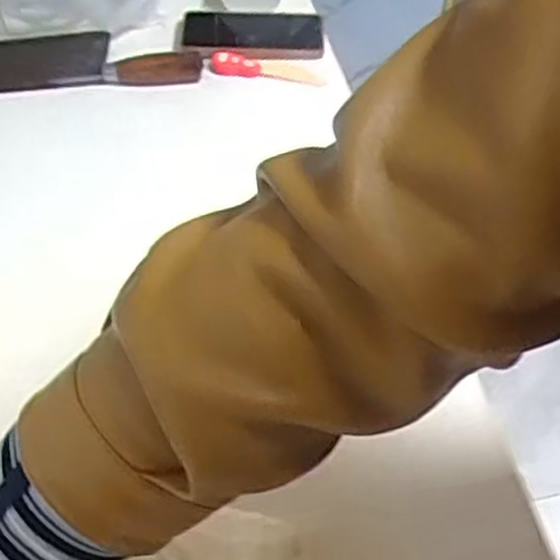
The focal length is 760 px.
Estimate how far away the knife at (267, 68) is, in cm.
85.1
